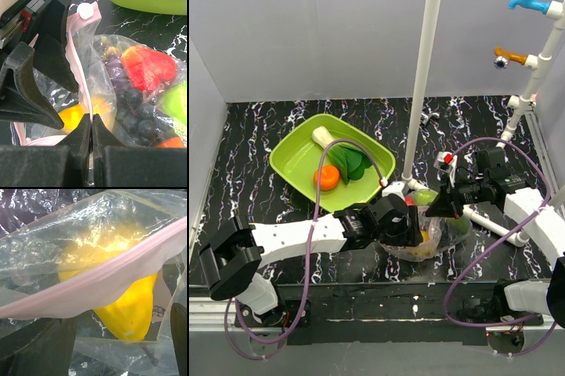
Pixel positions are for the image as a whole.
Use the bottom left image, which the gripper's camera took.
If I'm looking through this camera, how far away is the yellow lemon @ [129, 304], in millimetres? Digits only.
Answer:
162
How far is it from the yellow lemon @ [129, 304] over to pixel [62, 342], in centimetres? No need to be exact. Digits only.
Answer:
6
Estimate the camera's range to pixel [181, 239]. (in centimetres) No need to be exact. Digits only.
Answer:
9
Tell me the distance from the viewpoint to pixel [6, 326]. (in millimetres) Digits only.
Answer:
213
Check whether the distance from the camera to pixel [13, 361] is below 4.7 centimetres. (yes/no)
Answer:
No
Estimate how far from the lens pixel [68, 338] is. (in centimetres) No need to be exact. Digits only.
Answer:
13
